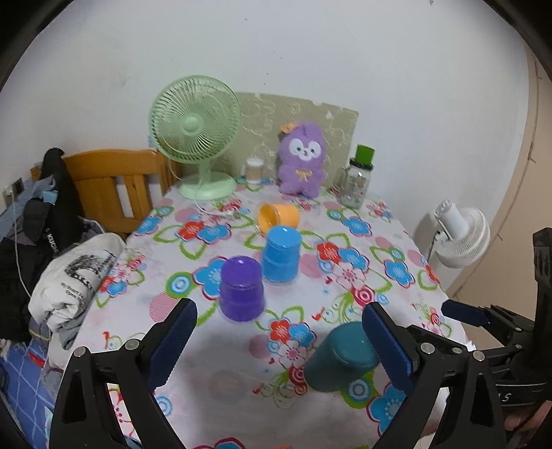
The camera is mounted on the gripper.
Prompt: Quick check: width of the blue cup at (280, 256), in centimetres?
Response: I'd put it at 5.9 centimetres.

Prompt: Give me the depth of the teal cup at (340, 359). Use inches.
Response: Roughly 6.2 inches from the viewpoint.

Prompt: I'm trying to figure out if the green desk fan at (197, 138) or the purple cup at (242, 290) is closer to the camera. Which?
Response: The purple cup, I think.

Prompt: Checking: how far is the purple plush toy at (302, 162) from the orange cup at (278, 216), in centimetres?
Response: 24.3 centimetres

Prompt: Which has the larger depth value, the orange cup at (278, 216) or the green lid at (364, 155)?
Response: That would be the green lid.

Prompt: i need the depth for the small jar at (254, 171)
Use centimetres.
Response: Looks like 63.3 centimetres.

